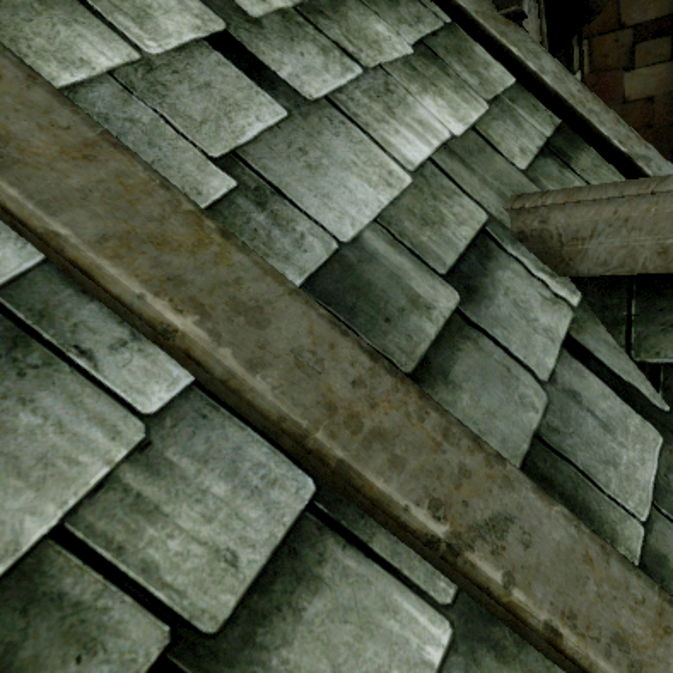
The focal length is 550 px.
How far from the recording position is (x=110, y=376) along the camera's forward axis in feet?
6.51

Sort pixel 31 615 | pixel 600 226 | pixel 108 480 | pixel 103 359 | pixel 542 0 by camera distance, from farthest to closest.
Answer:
1. pixel 542 0
2. pixel 600 226
3. pixel 103 359
4. pixel 108 480
5. pixel 31 615

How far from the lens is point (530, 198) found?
3.60 metres

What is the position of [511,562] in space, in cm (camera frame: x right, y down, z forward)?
(71, 92, 207)

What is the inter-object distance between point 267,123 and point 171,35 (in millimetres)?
675

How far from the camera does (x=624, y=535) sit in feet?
8.42

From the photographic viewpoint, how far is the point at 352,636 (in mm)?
1801

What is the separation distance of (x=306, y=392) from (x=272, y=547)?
1.96 ft

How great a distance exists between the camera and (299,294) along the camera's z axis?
2389 millimetres

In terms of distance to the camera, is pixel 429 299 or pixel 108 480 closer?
pixel 108 480

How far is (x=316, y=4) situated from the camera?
13.2 feet

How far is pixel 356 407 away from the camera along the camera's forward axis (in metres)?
2.18

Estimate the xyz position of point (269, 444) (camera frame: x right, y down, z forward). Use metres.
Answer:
(-0.26, 0.43, 2.08)

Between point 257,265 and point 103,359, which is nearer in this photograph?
point 103,359

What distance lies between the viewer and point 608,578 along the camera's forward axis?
222 centimetres

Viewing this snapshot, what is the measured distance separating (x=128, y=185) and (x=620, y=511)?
2760 millimetres

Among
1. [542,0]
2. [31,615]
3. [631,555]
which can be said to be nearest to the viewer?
[31,615]

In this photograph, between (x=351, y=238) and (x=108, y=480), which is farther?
(x=351, y=238)

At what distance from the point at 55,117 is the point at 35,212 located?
0.51m

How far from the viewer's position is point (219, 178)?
274 cm

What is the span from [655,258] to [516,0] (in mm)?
3007

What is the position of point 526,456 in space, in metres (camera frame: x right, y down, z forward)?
(0.94, 0.60, 2.59)

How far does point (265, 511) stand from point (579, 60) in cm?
620
